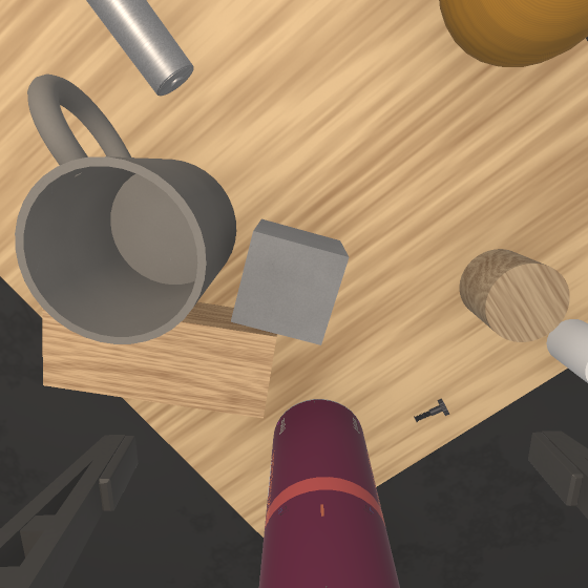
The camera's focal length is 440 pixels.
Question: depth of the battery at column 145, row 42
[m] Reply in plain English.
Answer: Close to 0.183 m.

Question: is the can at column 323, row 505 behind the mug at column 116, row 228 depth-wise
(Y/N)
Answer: N.

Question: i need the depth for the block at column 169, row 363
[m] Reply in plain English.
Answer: Estimated at 0.214 m.

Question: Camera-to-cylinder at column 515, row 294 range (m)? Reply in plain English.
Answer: Roughly 0.199 m from the viewpoint.

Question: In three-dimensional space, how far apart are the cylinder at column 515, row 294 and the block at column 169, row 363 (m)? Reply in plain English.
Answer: Estimated: 0.167 m.

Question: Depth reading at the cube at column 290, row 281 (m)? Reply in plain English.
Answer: Somewhere near 0.190 m.

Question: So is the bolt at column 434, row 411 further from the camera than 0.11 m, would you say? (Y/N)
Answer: Y.

